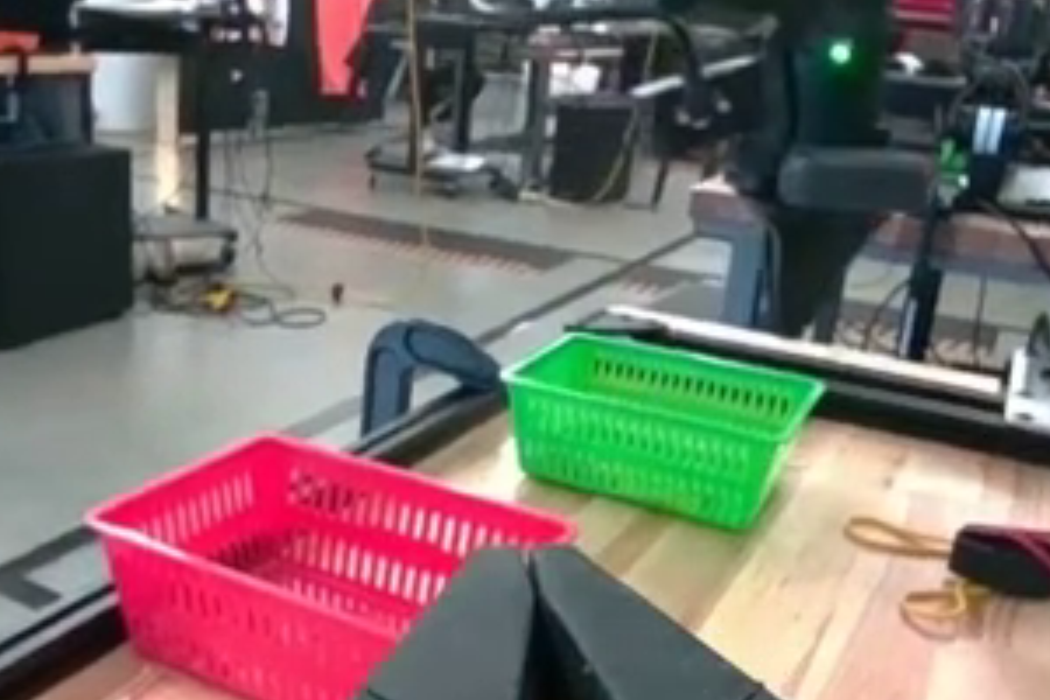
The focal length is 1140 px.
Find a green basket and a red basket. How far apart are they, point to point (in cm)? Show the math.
Green basket: at (659, 428), depth ≈ 56.7 cm
Red basket: at (288, 551), depth ≈ 48.9 cm
Offset across the image ≈ 18.3 cm
Depth offset = 56.7 − 48.9 = 7.8 cm
Total distance = √(offset across the image² + depth offset²) = √(18.3² + 7.8²) = 19.9 cm
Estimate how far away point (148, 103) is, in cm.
490.1
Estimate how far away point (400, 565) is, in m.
0.470
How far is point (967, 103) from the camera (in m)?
1.766
